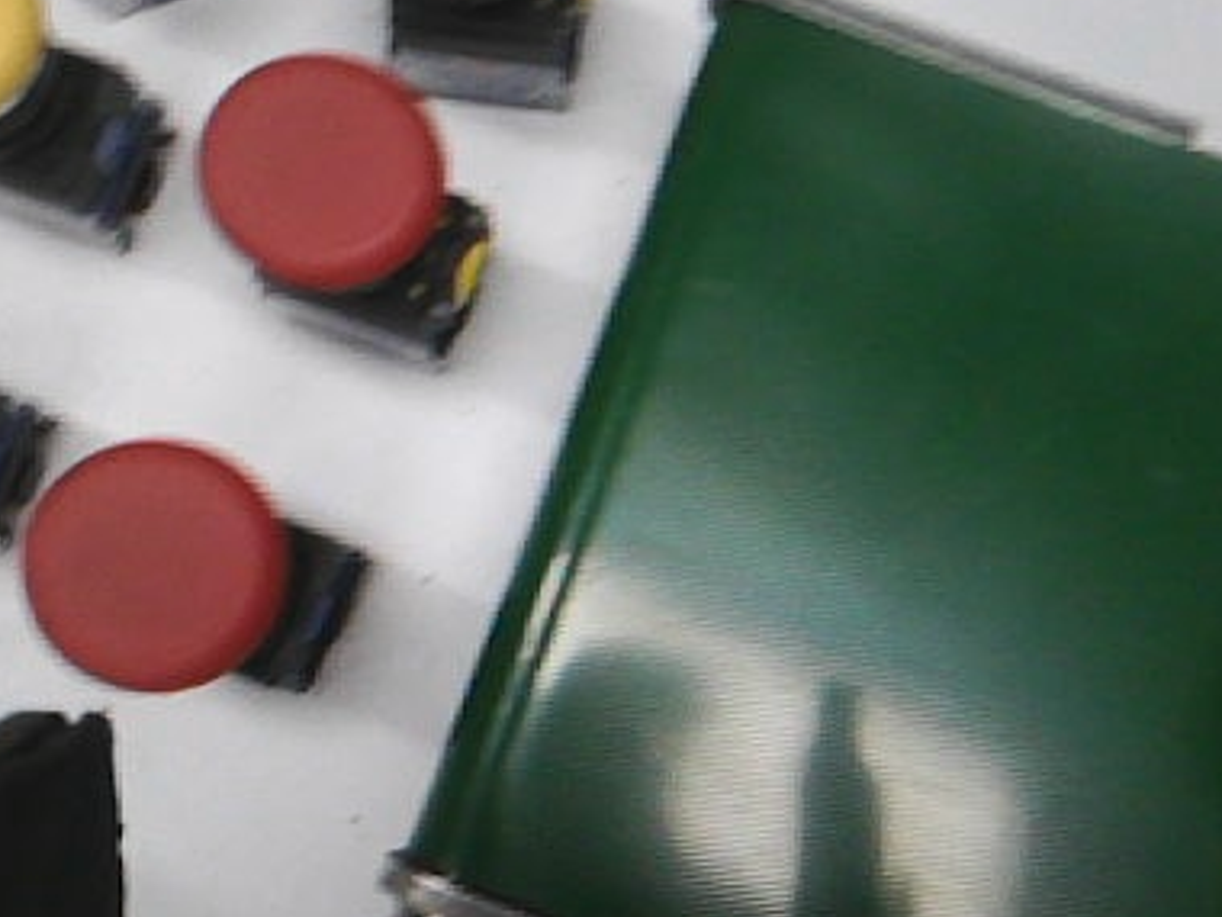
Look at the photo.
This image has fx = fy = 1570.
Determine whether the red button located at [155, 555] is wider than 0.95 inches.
yes
